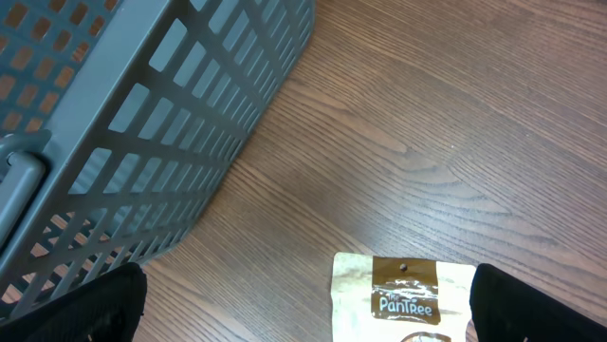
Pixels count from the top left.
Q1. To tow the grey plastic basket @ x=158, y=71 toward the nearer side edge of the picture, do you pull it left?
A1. yes

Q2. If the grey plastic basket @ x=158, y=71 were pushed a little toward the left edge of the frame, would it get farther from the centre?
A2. yes

